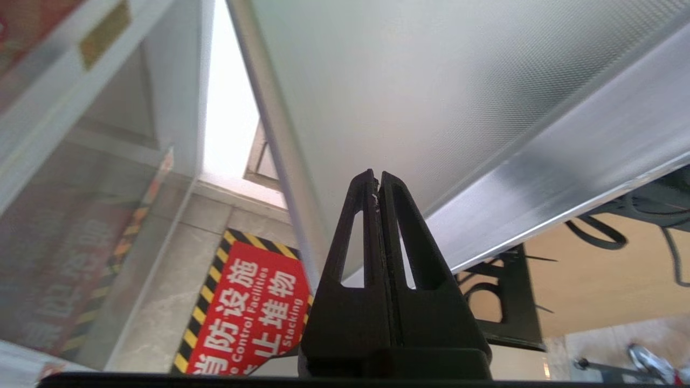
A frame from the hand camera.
[request] Depth to the spot at (102,129), please. Use a full sentence.
[reply] The camera is separated from the spot at (102,129) by 44 cm.
[request] Depth reading at the spot at (580,267)? Use a full sentence.
[reply] The scene depth at the spot at (580,267) is 114 cm.
[request] Depth ordering question: the spot at (45,120) in front of the spot at (40,236) relative to the camera? Reply YES or NO.
[reply] YES
[request] what depth is the spot at (201,108) at
Use a full sentence.
[reply] From the viewpoint of this photo, the spot at (201,108) is 89 cm away.
[request] Tell me how far into the scene the spot at (264,200) sits, measured from the camera. Use a full sentence.
[reply] The camera's distance to the spot at (264,200) comes out to 144 cm.
[request] Let me know the depth of the spot at (646,303). Use a full sentence.
[reply] The distance between the lens and the spot at (646,303) is 121 cm.
